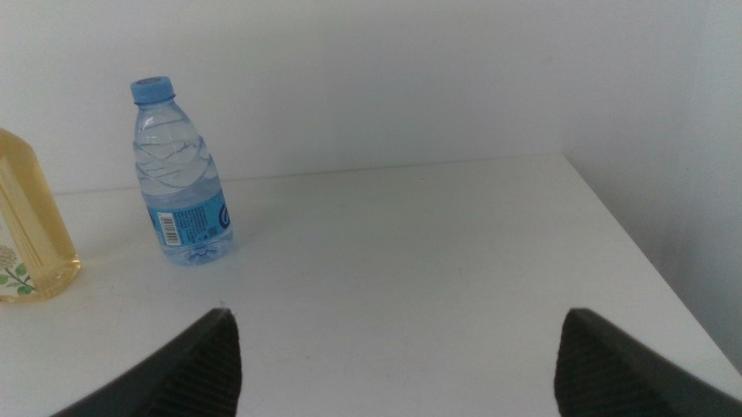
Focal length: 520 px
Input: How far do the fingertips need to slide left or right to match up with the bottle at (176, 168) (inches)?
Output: 6.7 in to the left, roughly.
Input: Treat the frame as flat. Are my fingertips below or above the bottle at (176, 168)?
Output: In the frame, the fingertips are below the bottle at (176, 168).
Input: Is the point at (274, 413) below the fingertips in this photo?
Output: Yes.
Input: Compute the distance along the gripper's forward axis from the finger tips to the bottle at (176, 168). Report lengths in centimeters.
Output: 32.4 cm from the fingertips.
